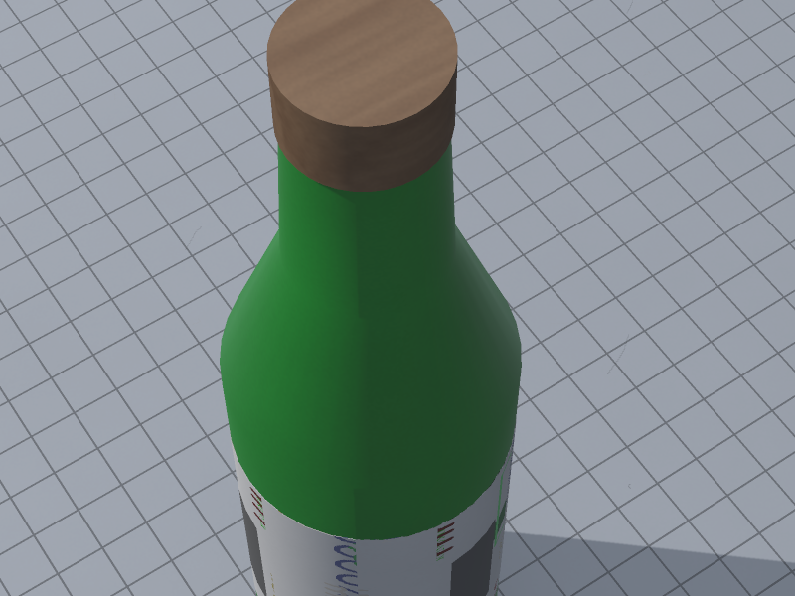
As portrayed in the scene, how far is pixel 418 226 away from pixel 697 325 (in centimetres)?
23.9

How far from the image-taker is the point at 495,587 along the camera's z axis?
0.447 m

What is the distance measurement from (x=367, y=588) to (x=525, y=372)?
0.146m

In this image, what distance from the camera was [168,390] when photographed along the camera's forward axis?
20.77 inches

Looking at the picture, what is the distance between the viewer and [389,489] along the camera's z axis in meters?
0.358

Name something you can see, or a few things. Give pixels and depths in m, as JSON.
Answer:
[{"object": "bottle", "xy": [370, 326], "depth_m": 0.333}]

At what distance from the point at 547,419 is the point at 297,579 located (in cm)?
13.6

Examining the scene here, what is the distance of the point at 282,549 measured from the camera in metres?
0.397

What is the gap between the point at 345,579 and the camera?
395 mm

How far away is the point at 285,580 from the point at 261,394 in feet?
0.231

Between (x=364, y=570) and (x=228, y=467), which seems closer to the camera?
(x=364, y=570)

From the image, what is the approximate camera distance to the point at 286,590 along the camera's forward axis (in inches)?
16.36

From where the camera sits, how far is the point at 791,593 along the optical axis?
49.4 centimetres

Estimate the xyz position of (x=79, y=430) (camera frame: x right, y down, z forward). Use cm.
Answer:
(-8.8, 3.7, 52.1)

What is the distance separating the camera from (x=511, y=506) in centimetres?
50.8

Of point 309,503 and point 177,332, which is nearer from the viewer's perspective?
point 309,503

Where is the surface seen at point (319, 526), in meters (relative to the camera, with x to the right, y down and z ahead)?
(-0.016, 0.046, 0.376)

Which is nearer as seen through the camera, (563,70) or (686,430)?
(686,430)
